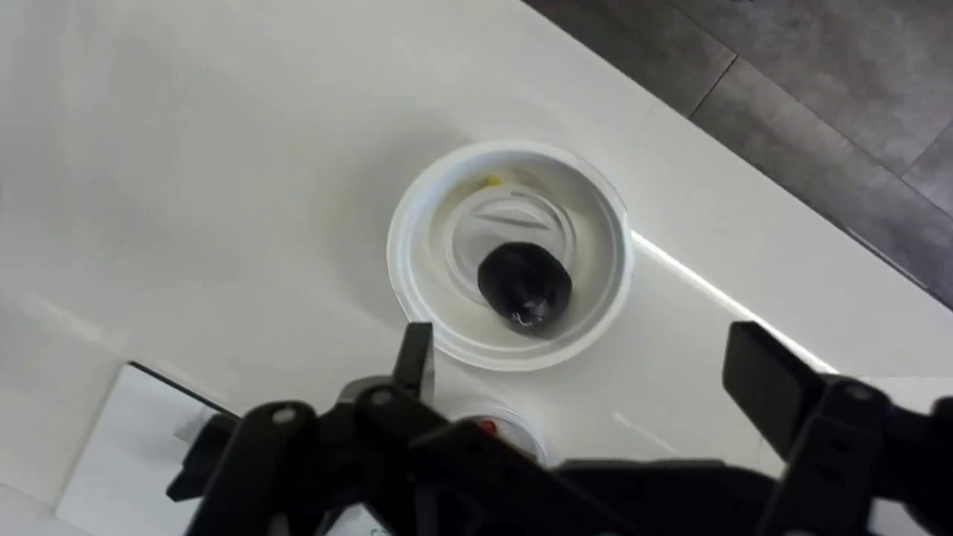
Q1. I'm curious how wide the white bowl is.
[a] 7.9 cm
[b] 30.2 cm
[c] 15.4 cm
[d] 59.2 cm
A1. [c] 15.4 cm

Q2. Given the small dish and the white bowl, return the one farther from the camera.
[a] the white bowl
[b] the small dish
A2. [b] the small dish

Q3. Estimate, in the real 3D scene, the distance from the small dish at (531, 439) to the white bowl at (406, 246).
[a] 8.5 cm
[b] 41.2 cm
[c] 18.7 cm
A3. [c] 18.7 cm

